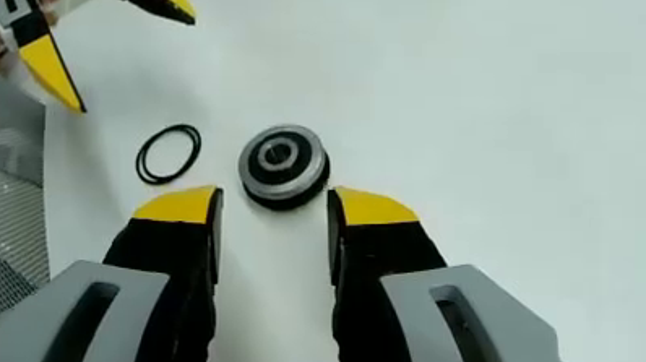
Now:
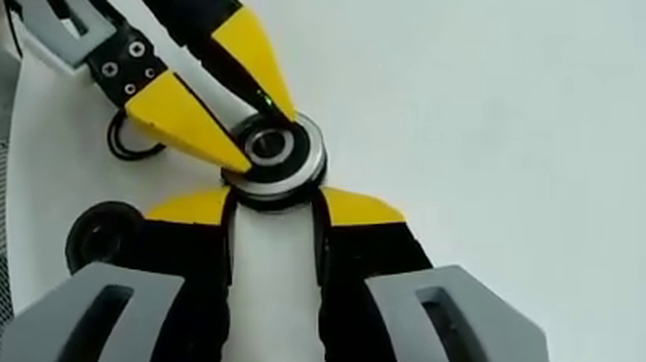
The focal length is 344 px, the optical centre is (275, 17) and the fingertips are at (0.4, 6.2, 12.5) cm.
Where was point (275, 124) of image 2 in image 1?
[281, 135]
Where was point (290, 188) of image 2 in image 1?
[301, 190]
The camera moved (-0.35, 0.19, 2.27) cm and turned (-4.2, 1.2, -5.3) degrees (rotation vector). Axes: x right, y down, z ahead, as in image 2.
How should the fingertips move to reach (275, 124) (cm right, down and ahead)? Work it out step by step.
In image 1: (281, 135)
Lens distortion: too large to triangulate
Depth ≈ 13.4 cm
Right of the camera = (x − centre x) × depth ÷ focal length = (275 − 275) × 13.4 ÷ 344 = 0.0 cm
Down from the camera = (y − centre y) × depth ÷ focal length = (124 − 17) × 13.4 ÷ 344 = 4.2 cm
From the fingertips = (right, down, depth) − fingertips = (0.0, 4.2, 13.4) − (0.4, 6.2, 12.5) = (-0.4, -2.0, 0.9) cm
Between the fingers? no
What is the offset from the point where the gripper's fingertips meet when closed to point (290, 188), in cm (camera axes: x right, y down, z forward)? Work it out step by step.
In image 1: (301, 190)
Lens distortion: too large to triangulate
Depth ≈ 11.4 cm
Right of the camera ≈ 0.5 cm
Down from the camera ≈ 6.2 cm
From the fingertips = (right, down, depth) − fingertips = (0.5, 6.2, 11.4) − (0.4, 6.2, 12.5) = (0.1, 0.0, -1.1) cm
Between the fingers? yes
